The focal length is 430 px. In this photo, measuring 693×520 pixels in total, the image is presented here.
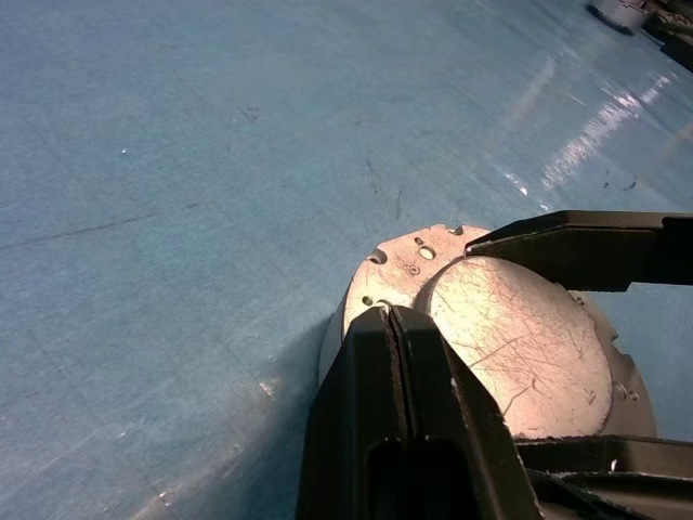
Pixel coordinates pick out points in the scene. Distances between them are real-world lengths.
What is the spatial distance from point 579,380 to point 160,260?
5.24 inches

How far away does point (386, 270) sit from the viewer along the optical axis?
0.119 m

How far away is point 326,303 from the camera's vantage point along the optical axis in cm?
16.1

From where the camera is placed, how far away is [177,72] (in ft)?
0.678

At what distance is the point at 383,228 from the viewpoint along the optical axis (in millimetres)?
197

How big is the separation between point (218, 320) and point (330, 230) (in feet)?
0.212

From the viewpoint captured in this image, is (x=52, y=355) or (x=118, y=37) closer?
(x=52, y=355)

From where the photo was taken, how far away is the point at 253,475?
120 millimetres

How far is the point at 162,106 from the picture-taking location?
0.622 ft

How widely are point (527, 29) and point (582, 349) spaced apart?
17.80 inches

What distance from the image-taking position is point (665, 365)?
0.718ft

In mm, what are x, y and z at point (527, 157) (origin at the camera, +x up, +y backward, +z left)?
(72, -290, -124)

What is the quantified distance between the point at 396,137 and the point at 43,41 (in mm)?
175

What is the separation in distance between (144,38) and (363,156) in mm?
125

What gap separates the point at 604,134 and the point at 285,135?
29.9 cm

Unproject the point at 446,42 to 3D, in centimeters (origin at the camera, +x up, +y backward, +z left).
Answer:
(18.4, -35.4, -8.4)

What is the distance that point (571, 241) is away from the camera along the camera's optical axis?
0.408 ft

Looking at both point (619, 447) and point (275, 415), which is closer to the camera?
point (619, 447)

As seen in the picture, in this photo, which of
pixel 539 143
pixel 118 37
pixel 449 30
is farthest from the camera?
pixel 449 30

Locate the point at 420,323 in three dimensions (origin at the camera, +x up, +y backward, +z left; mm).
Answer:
(-12, -85, -15)

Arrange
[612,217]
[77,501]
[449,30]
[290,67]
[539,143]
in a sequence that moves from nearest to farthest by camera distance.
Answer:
[77,501] → [612,217] → [290,67] → [539,143] → [449,30]

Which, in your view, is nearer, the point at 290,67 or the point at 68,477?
the point at 68,477

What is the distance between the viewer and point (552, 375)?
10.8 centimetres
